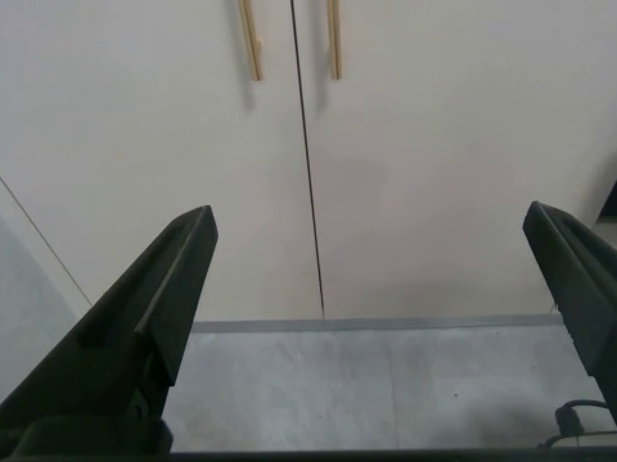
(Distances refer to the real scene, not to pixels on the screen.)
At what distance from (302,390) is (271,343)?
0.115 metres

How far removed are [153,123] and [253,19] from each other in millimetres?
167

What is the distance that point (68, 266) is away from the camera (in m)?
0.651

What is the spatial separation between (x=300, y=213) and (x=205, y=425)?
0.424 metres

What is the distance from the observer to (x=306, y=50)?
416mm

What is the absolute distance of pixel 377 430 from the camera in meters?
0.686

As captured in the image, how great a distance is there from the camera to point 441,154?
1.609 ft

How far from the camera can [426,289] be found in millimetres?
659

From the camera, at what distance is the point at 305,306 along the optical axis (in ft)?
2.270

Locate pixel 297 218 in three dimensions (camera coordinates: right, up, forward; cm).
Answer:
(-1.4, 1.7, 56.5)

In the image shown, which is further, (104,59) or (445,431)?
(445,431)

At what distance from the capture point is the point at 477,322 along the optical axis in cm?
77.5

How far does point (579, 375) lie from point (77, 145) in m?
0.872

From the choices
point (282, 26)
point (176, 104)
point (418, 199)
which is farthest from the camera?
point (418, 199)

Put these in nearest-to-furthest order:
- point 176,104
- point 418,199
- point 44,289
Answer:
point 176,104, point 418,199, point 44,289

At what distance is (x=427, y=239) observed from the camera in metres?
0.584

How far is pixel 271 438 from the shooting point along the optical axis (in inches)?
27.40

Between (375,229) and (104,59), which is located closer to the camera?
(104,59)

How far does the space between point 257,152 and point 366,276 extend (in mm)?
263

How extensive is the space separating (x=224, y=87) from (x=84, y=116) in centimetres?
16.4

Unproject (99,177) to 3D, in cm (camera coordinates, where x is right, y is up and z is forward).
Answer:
(-25.7, 6.6, 53.6)

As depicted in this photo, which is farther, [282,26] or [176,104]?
[176,104]

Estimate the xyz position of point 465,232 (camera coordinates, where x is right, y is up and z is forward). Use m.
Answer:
(0.222, -0.002, 0.574)
